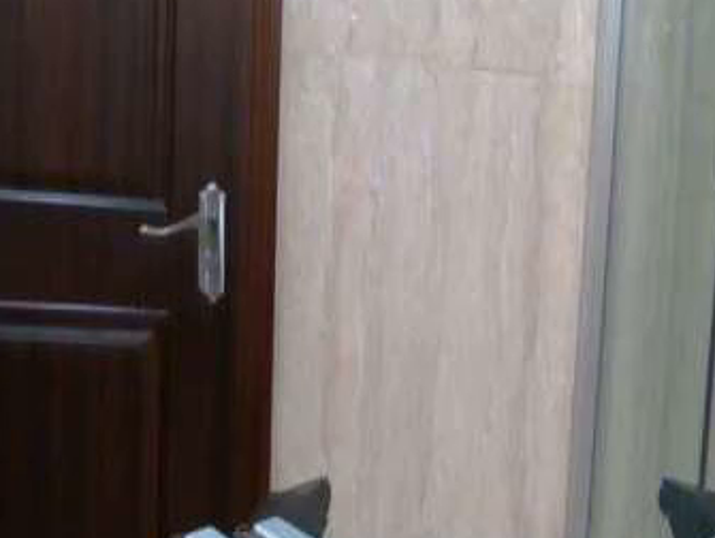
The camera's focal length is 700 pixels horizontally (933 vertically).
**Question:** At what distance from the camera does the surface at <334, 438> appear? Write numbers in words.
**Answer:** One hundred eighteen centimetres.

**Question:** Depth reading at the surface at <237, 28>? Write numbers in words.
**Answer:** One hundred twenty-three centimetres.

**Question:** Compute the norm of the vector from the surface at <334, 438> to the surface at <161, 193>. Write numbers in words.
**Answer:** Forty-three centimetres.

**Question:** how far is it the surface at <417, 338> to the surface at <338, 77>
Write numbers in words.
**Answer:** Thirty-five centimetres.

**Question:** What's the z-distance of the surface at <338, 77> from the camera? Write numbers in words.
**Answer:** One hundred fourteen centimetres.

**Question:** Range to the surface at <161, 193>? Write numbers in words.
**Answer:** One hundred twenty-five centimetres.

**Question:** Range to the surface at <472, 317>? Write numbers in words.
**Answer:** One hundred seventeen centimetres.

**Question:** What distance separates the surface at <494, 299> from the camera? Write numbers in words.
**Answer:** One hundred seventeen centimetres.

